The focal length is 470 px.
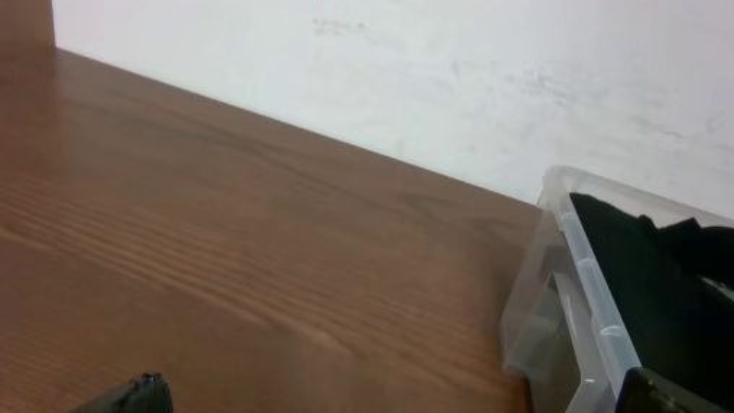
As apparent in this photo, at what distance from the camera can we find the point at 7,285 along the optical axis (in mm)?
302

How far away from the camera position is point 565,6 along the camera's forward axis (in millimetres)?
499

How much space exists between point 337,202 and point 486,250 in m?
0.162

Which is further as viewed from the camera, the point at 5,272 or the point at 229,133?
the point at 229,133

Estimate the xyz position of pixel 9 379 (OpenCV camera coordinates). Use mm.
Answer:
(-190, 92, 250)

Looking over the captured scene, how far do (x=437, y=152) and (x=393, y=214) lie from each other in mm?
147

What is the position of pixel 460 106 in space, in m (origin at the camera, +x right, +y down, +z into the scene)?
(0.114, -0.122, 0.573)

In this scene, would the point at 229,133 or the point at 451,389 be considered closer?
the point at 451,389

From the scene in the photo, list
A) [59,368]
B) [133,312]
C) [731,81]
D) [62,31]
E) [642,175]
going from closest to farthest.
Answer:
1. [59,368]
2. [133,312]
3. [731,81]
4. [642,175]
5. [62,31]

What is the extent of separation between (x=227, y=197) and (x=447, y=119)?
285 millimetres

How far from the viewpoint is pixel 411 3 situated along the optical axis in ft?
1.756

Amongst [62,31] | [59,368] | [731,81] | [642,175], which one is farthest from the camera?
[62,31]

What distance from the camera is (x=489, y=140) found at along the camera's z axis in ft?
1.915

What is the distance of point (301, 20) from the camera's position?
573 millimetres

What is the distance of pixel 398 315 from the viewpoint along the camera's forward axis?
366mm

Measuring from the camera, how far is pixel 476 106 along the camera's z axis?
0.568 meters

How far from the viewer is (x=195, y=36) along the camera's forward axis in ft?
2.004

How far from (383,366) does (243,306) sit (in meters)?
0.108

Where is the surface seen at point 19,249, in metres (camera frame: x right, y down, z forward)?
(-0.240, 0.030, 0.329)

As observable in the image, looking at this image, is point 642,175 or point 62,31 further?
point 62,31

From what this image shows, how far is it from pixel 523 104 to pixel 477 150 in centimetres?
7.8

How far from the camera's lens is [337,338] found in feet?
1.081

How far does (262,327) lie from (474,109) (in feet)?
1.241
